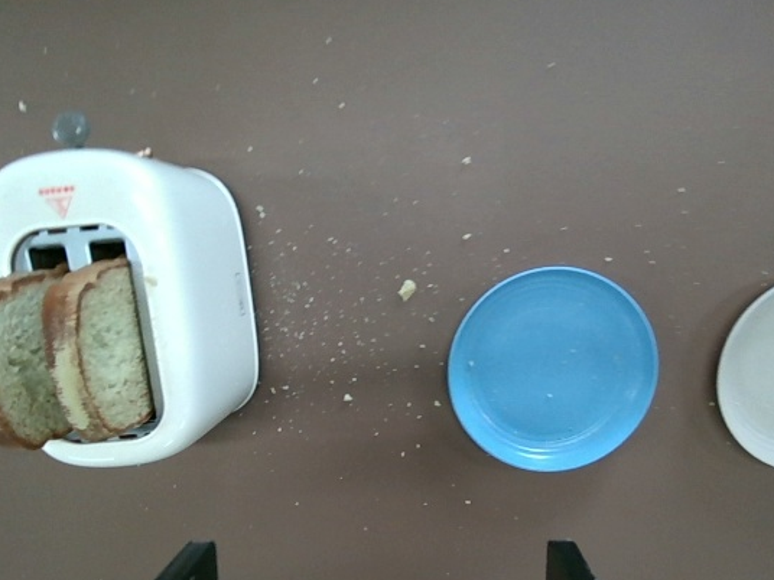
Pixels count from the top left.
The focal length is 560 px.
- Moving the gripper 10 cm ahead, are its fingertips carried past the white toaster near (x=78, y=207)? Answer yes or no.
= no
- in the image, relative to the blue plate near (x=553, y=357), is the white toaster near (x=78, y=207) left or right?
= left
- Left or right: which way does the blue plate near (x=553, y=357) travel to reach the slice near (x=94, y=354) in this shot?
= left
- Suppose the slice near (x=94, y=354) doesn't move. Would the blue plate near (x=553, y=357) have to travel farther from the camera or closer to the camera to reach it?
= closer
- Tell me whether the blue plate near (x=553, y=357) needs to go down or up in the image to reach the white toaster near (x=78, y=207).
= up
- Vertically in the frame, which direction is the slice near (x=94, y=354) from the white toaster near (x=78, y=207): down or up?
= down
